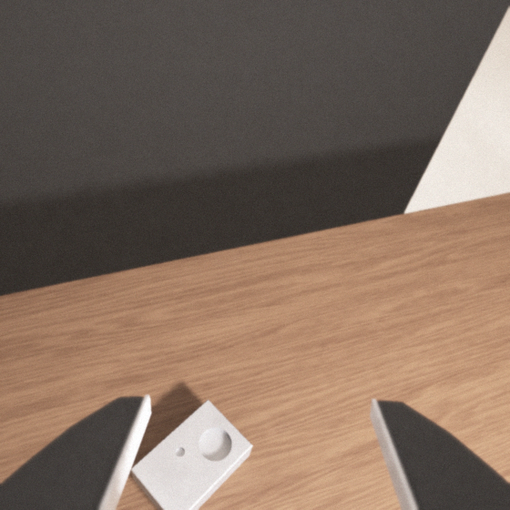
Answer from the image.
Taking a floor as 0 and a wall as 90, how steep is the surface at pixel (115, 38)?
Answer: about 90°
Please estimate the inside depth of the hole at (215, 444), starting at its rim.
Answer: about 0.6 cm
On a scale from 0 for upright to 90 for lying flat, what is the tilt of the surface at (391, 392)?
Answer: about 90°
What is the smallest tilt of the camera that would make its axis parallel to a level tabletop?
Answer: about 50°
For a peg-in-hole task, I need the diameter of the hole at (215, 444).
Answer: about 2.0 cm
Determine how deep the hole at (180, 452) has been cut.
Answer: about 0.3 cm
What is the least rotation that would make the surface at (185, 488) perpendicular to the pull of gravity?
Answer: about 0°
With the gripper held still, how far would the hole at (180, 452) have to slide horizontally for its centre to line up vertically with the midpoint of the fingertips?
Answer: about 5.3 cm
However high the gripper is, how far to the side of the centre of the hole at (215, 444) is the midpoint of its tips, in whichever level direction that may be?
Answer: about 5.2 cm
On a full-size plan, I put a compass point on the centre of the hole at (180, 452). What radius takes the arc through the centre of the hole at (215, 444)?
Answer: about 2.1 cm
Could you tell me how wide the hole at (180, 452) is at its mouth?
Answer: about 0.6 cm
